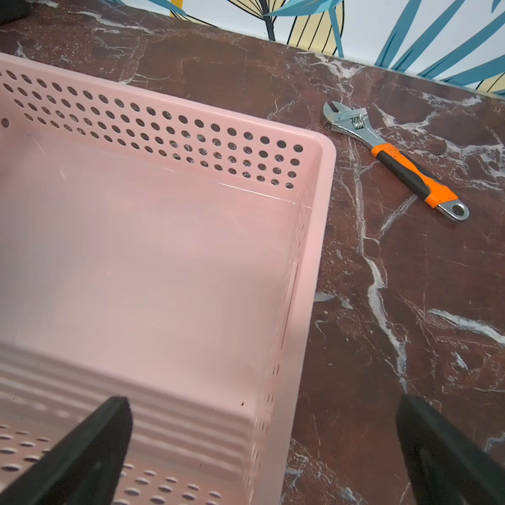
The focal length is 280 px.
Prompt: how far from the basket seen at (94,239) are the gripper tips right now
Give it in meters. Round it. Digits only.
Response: 0.24

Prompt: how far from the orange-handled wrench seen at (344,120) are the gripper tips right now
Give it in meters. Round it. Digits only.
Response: 0.33

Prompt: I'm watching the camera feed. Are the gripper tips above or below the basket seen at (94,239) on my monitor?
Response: below

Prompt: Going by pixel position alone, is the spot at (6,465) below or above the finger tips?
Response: below

